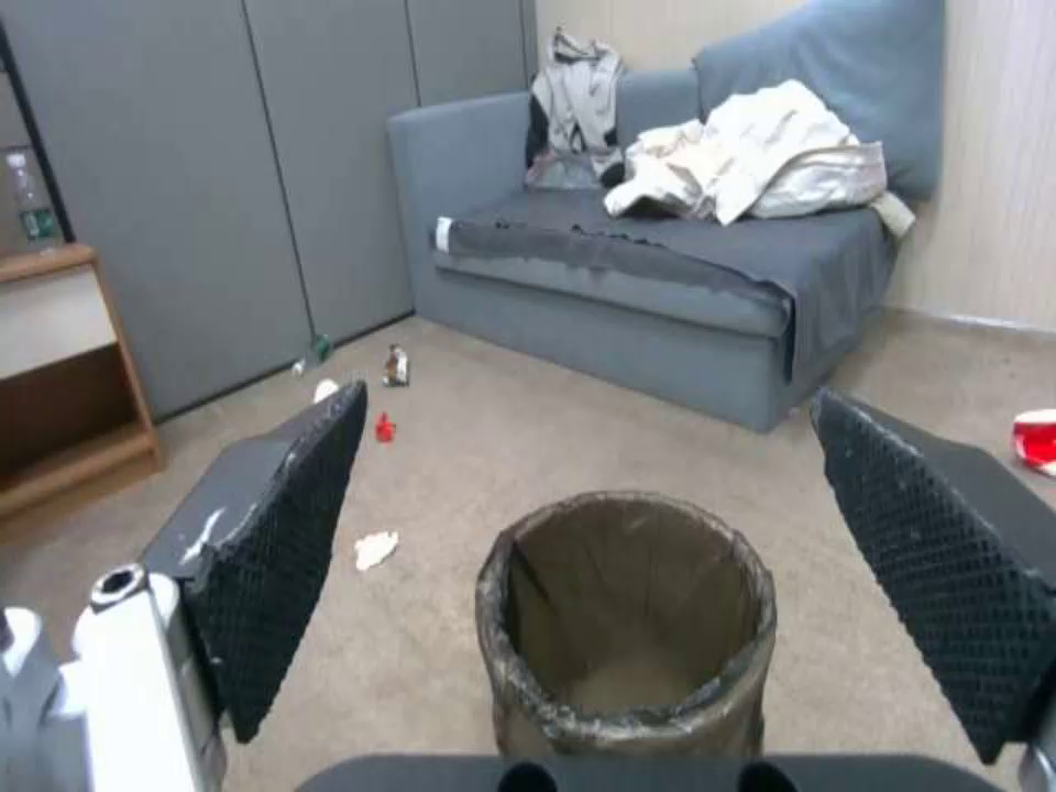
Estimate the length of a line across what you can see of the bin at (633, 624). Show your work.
Physical span ≈ 23.8 cm
Endpoints: (478, 626), (776, 623)
Span in the image = sqrt((776 - 478)^2 + (626 - 623)^2) = 298 px
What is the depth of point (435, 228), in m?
1.811
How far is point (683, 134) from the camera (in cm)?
146.0
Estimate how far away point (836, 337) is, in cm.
114.0
